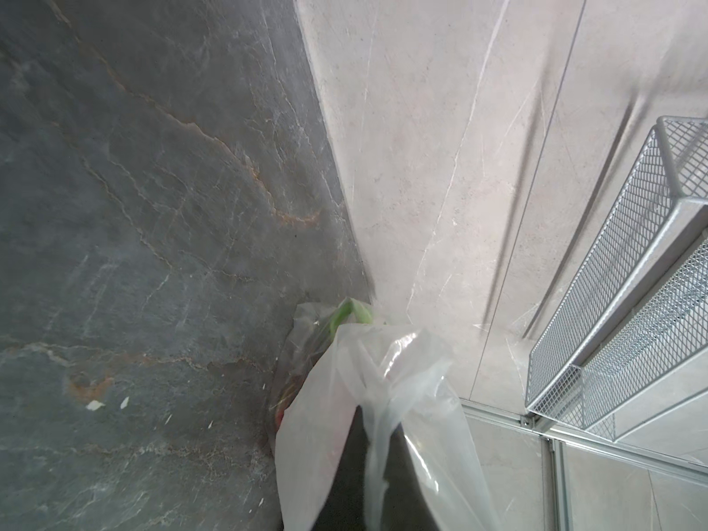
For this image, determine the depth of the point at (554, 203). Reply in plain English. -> Seen from the camera, the point at (554, 203) lies at a depth of 0.330m.
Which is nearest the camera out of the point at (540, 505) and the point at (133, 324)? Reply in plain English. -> Of the point at (540, 505) and the point at (133, 324), the one in front from the camera's view is the point at (133, 324).
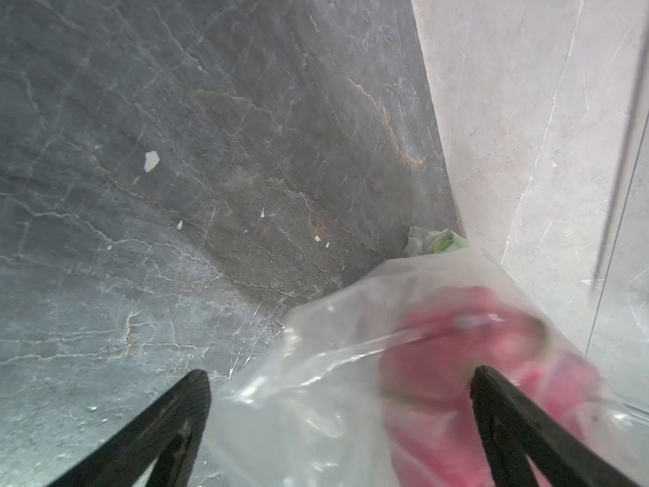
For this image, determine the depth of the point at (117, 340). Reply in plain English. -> Seen from the camera, the point at (117, 340) lies at a depth of 0.146m.
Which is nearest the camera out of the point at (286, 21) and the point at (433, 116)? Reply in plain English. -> Of the point at (286, 21) and the point at (433, 116), the one in front from the camera's view is the point at (286, 21).
